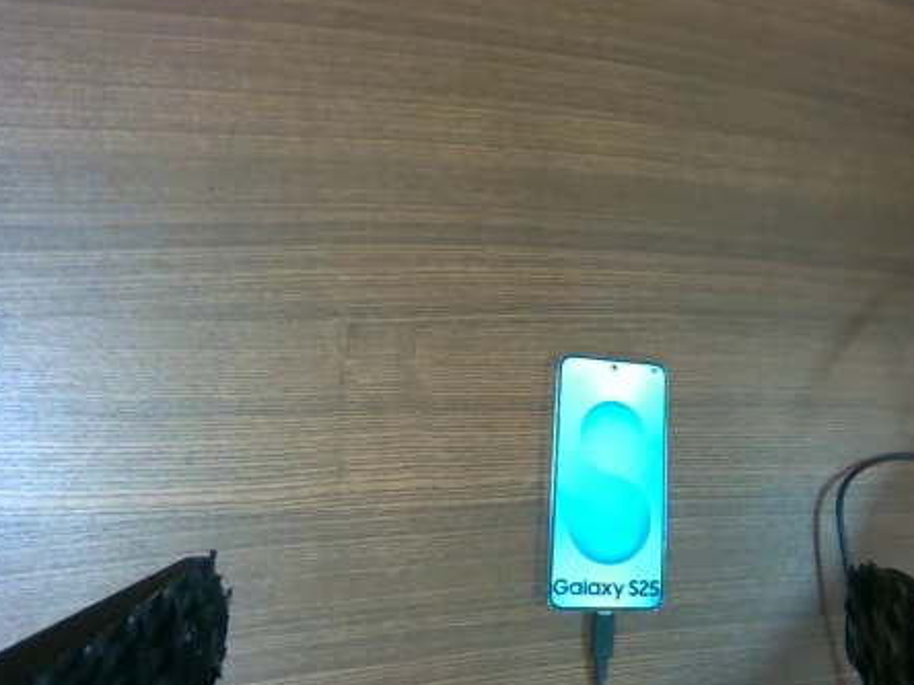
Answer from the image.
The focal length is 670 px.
length of the phone seen at <610, 439> = 0.15 metres.
the phone seen at <610, 439> est. width = 0.07 metres.
viewer distance to the phone seen at <610, 439> = 0.40 metres.
